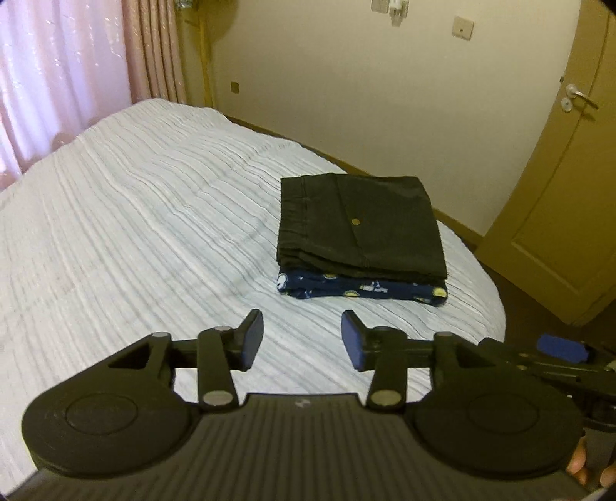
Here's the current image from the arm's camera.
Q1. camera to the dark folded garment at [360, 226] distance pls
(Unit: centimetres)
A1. 45.5 centimetres.

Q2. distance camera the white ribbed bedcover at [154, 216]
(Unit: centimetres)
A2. 58.7 centimetres.

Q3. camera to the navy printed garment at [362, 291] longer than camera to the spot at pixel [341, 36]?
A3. No.

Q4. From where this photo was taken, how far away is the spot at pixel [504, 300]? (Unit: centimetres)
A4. 112.8 centimetres.

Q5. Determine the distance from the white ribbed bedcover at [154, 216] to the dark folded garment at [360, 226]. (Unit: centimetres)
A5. 44.2 centimetres.

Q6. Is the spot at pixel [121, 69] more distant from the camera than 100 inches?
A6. No.

